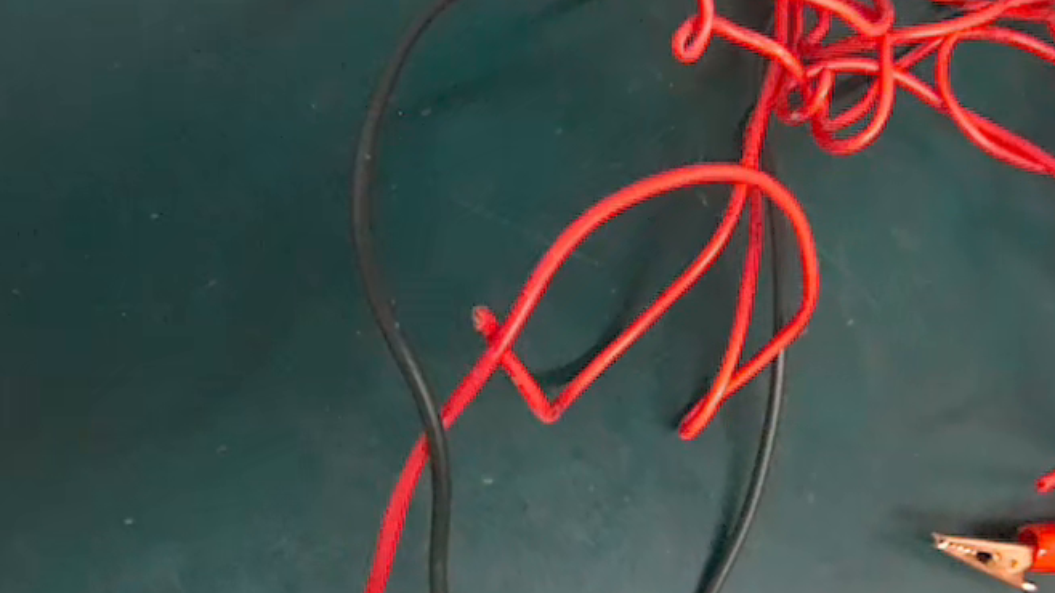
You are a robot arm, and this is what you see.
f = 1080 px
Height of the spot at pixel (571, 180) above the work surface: 0.000 m
